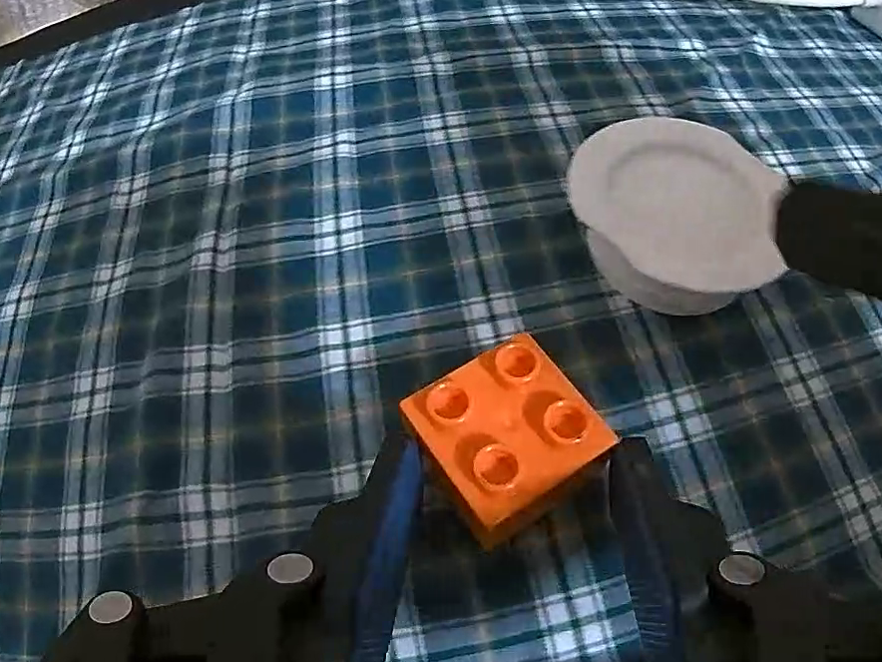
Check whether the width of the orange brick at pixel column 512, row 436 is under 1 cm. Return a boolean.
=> False
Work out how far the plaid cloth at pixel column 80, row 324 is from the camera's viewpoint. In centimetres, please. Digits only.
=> 15.0
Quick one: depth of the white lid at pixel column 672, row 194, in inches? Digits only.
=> 6.4
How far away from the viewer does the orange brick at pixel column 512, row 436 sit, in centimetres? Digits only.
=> 11.3
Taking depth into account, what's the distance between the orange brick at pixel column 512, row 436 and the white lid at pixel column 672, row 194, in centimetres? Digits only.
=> 8.5
